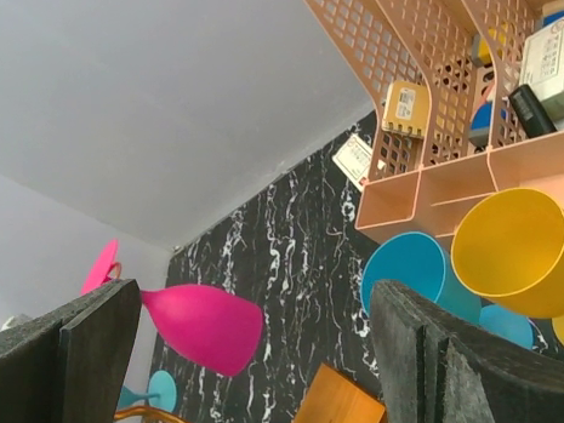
### Which is closer to the camera if you compare the surface at 438,394 and the surface at 433,133?
The surface at 438,394.

### Going by depth from the camera, is the surface at 33,39 the nearer one relative to the surface at 529,164? (yes/no)
No.

### am i right that the surface at 12,5 is further from camera than the surface at 385,109
(yes/no)
Yes.

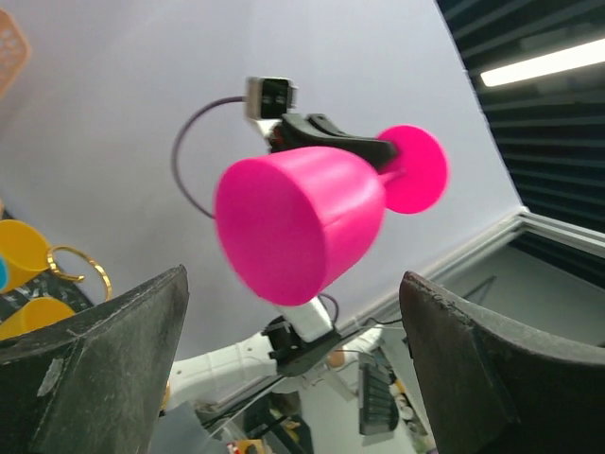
### Which is closer to the camera if you compare the surface at 45,226 and the surface at 590,340?
The surface at 45,226.

### Going by depth from the camera, is the surface at 569,108 the nearer one relative to the surface at 191,94? (yes/no)
No.

### am i right that the surface at 525,176 is further from camera than the surface at 382,156
(yes/no)
Yes.

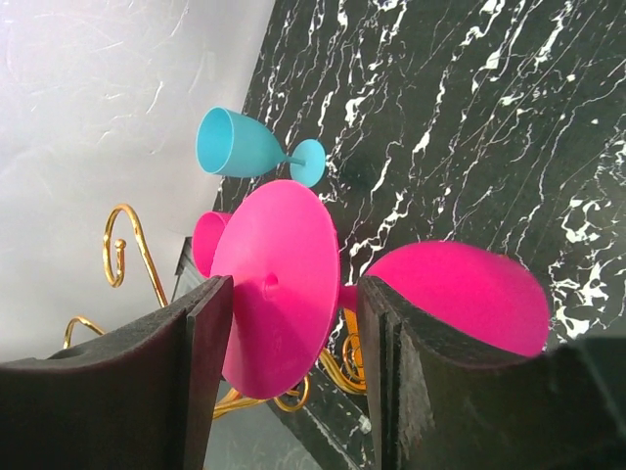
### Which is closer to the camera if you compare the surface at 207,352 and the surface at 492,183?
The surface at 207,352.

### Going by depth from the camera, is the surface at 156,106 the nearer one relative to the surface at 469,55? (yes/no)
No.

### am i right that the surface at 357,19 is further from camera than the surface at 149,379
(yes/no)
Yes.

